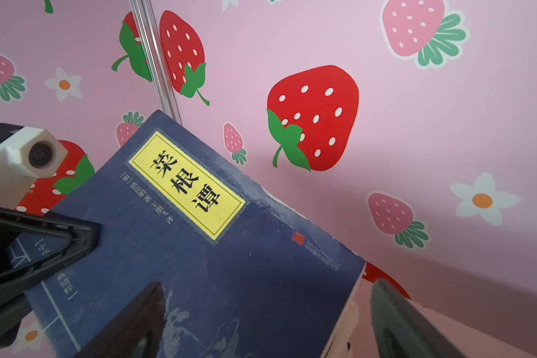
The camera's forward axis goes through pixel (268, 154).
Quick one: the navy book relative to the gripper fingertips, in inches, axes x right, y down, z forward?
(-0.2, 0.5, 1.7)

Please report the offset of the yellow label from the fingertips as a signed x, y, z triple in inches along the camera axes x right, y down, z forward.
(-1.6, -0.9, 2.8)

